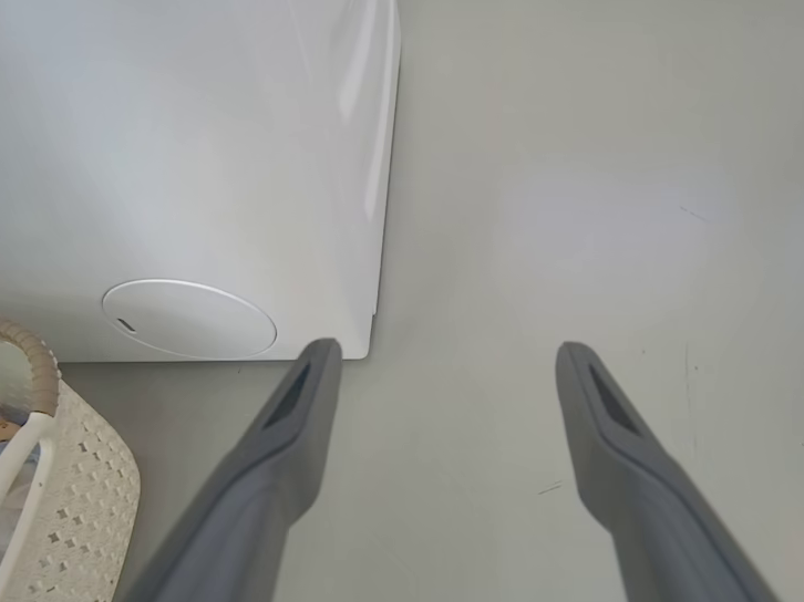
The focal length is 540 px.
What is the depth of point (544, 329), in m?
0.407
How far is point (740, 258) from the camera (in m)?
0.427
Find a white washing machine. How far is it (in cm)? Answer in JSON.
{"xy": [110, 91], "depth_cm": 19.8}
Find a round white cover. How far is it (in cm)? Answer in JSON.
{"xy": [188, 319], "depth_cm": 33.8}
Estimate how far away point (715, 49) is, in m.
0.581
